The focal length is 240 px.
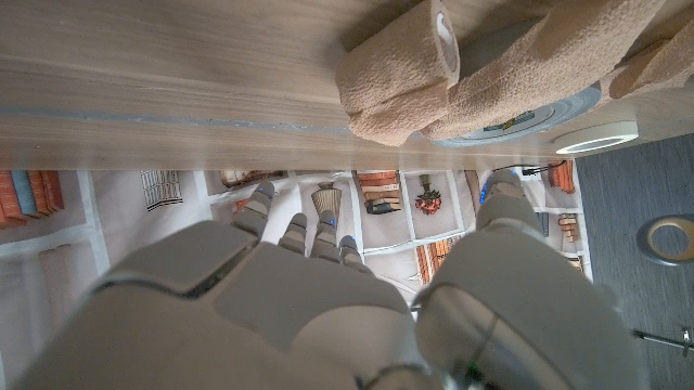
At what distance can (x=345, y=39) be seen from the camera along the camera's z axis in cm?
17.7

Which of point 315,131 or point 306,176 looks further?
point 306,176

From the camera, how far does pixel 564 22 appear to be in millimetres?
148

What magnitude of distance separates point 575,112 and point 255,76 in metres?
0.285

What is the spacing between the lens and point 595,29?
0.139 metres

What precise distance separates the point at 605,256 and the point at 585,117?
1.825 m

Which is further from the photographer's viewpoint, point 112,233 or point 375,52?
point 112,233

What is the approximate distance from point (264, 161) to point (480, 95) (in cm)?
40.0

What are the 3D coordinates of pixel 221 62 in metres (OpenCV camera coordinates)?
(-0.100, -0.101, 0.187)

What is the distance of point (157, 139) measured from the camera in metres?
0.321

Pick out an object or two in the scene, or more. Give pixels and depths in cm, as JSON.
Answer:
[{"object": "wrap roll", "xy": [396, 69], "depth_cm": 15.0}]

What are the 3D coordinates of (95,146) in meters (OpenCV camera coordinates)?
(-0.346, -0.071, 0.327)

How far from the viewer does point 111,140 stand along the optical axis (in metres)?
0.310

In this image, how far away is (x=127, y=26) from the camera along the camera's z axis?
148mm

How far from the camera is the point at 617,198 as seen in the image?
5.029 feet

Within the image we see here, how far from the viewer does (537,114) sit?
22.6 centimetres

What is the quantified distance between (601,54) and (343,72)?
0.162 meters
